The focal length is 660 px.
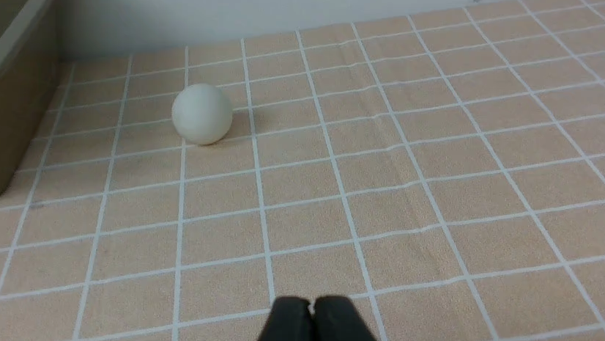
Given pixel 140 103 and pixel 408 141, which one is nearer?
pixel 408 141

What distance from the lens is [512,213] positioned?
359 millimetres

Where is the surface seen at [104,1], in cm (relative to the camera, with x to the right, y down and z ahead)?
(-16.4, -14.0, 55.1)

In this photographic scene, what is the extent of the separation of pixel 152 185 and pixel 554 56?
30.5 cm

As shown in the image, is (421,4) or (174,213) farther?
(421,4)

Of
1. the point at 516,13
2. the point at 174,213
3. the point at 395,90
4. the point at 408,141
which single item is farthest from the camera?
the point at 516,13

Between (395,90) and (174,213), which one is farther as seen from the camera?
(395,90)

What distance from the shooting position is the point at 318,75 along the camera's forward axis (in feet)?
1.67

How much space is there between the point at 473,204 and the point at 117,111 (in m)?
0.27

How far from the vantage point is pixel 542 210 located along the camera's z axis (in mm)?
359

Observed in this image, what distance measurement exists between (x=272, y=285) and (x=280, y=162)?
10.7cm

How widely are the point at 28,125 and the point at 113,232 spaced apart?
5.14 inches

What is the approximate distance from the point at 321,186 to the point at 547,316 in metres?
0.15

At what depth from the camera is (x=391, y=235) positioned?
353 millimetres

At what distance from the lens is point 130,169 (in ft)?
1.41

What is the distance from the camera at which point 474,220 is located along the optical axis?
1.171 ft

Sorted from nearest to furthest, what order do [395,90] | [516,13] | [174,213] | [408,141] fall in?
[174,213]
[408,141]
[395,90]
[516,13]

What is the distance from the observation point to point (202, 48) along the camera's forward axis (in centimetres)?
56.8

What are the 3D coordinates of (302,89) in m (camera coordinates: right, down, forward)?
(0.000, -0.060, 0.491)

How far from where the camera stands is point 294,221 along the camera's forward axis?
14.57 inches

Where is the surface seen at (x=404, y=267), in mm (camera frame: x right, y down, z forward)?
(51, 49, 334)

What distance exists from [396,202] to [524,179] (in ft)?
0.25

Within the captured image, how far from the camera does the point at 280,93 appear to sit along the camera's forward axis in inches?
19.32
